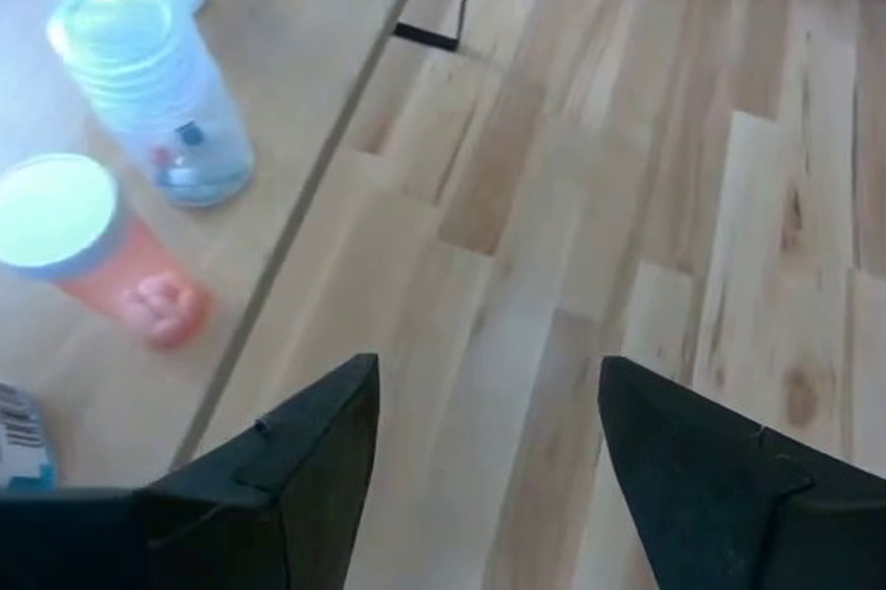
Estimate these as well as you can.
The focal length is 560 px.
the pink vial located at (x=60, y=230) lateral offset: Left by 8.9 cm.
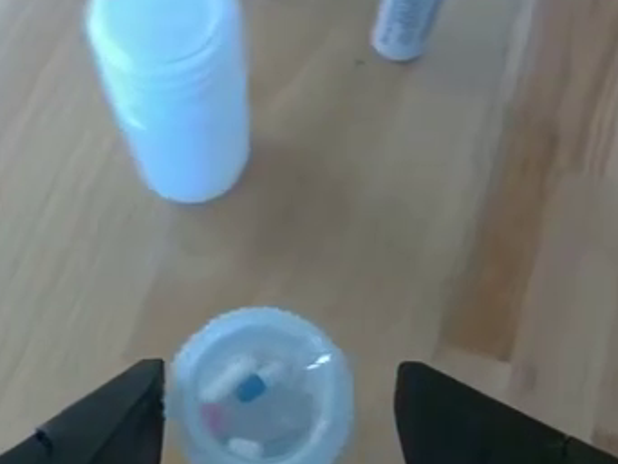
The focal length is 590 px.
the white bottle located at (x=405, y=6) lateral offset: Right by 3.7 cm.
